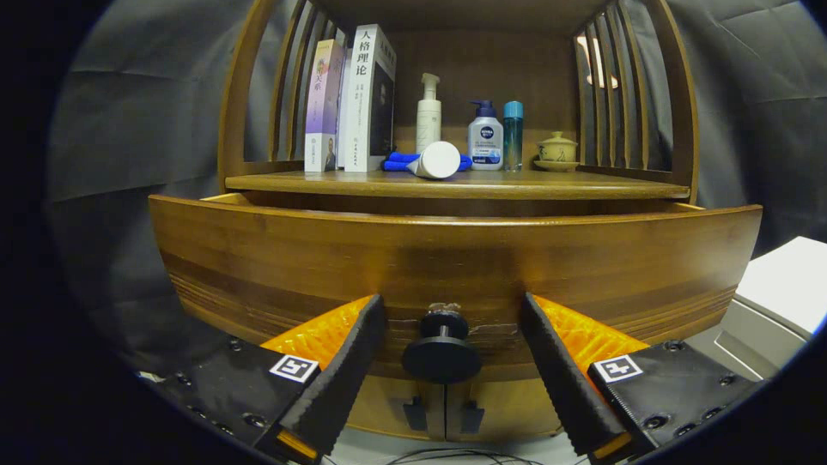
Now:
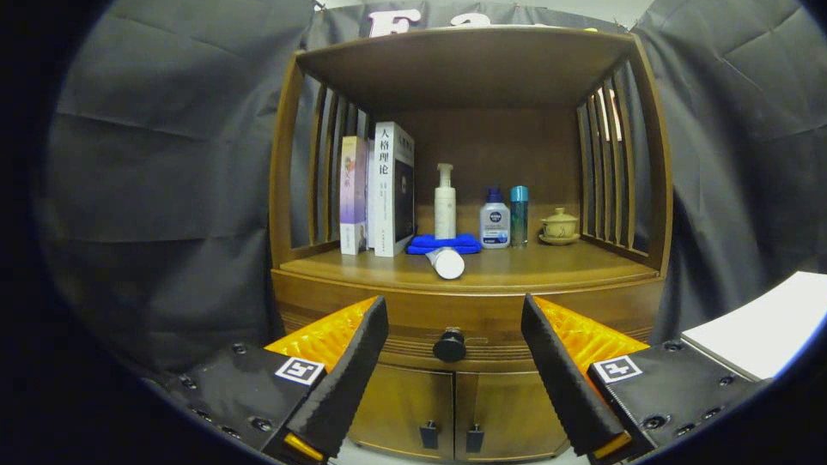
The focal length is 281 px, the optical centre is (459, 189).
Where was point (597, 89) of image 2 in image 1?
[599, 16]
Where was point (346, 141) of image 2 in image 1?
[321, 45]
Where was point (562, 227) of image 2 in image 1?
[560, 150]
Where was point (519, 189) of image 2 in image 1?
[514, 104]
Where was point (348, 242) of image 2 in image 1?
[313, 156]
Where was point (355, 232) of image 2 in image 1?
[323, 144]
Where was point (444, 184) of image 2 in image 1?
[429, 96]
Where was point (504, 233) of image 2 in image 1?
[496, 152]
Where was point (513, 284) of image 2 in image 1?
[521, 189]
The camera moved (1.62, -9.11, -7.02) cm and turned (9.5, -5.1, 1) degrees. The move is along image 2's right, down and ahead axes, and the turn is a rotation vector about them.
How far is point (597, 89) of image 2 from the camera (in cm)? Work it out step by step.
Match in image 1: (599, 16)
Lens distortion: too large to triangulate
Depth ≈ 51.5 cm
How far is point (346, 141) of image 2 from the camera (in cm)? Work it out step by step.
Match in image 1: (321, 45)
Lens distortion: too large to triangulate
Depth ≈ 47.4 cm
